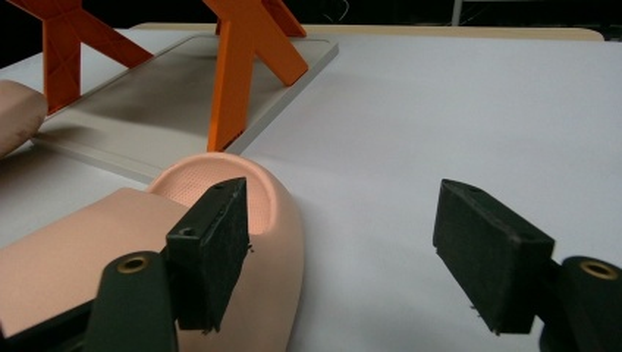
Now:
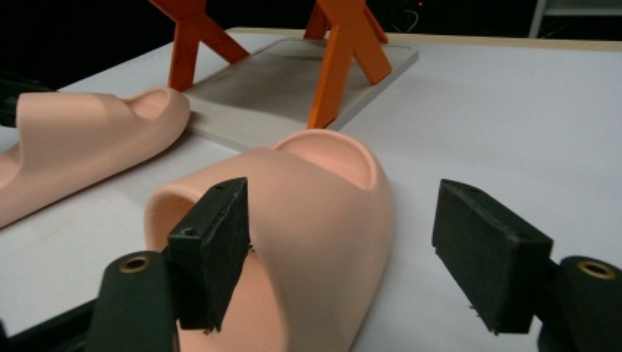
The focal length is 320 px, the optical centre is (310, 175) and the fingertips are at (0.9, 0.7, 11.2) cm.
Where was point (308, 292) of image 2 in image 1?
out of view
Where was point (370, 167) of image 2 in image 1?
[270, 200]
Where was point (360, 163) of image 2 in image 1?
[260, 193]
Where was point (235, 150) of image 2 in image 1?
[127, 178]
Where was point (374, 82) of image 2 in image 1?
[289, 84]
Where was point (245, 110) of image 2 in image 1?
[140, 126]
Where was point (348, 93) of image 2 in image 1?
[257, 98]
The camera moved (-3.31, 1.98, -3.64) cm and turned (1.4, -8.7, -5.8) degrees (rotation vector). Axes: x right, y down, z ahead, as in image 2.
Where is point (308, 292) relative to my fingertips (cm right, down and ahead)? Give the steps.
Same point in image 1: out of view, so can't triangulate
Depth ≈ 12.2 cm
Right of the camera = (x - centre x) * depth / focal length = (308 - 310) * 12.2 / 320 = -0.1 cm
Down from the camera = (y - centre y) * depth / focal length = (292 - 175) * 12.2 / 320 = 4.5 cm
From the fingertips = (right, down, depth) - fingertips = (-0.1, 4.5, 12.2) - (0.9, 0.7, 11.2) = (-1.0, 3.8, 1.0) cm
If I closed now, would that point be between the fingertips? no
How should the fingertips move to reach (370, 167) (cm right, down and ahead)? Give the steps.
Same point in image 1: (270, 200)
Lens distortion: small
With the camera's turn undone = (270, 200) rotated by (-1.4, 8.7, 5.8) degrees = (316, 206)
Disparity in x = 316 - 370 = -54 px
Pixels from centre = 316 - 310 = 6 px
Depth = (focal length * move right - pixels from centre * move ahead) / disparity = (320 * (-3.31) - 6 * (-3.64)) / (-54) = (-1059.2 - (-21.84)) / (-54) = -1037.36 / (-54) = 19.2 cm
Right of the camera = (x - centre x) * depth / focal length = (370 - 310) * 19.2 / 320 = 3.6 cm
Down from the camera = (y - centre y) * depth / focal length = (167 - 175) * 19.2 / 320 = -0.5 cm
From the fingertips = (right, down, depth) - fingertips = (3.6, -0.5, 19.2) - (0.9, 0.7, 11.2) = (2.7, -1.2, 8.0) cm
If I closed now, would that point be between the fingertips? no
